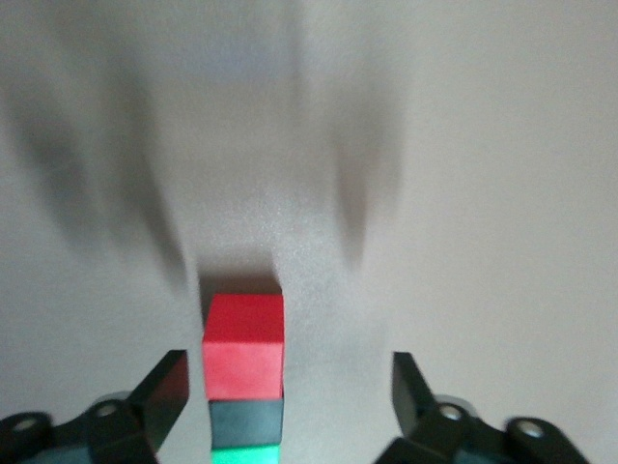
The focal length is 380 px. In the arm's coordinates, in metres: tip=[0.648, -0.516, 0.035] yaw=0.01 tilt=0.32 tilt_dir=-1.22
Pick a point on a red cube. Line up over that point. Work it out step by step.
Red cube: pixel (243, 333)
Spot straight below the gripper: (288, 377)
Gap right in the image ≈ -0.017 m
Gap up in the image ≈ 0.025 m
Image right, in the arm's axes = (cos(yaw), sin(yaw)) = (cos(0.01), sin(0.01)) = (1.000, 0.010)
Image up, in the arm's axes = (-sin(yaw), cos(yaw)) = (-0.010, 1.000)
Move = gap right × image right + gap up × image up = -0.017 × (1.000, 0.010) + 0.025 × (-0.010, 1.000) = (-0.017, 0.025) m
Goal = tip + move = (0.648, -0.516) + (-0.017, 0.025) = (0.631, -0.491) m
Length of the move = √((-0.017)² + 0.025²) = 0.030 m
Lined up to begin with (within 0.02 m)? 0.030 ≥ 0.02, so no
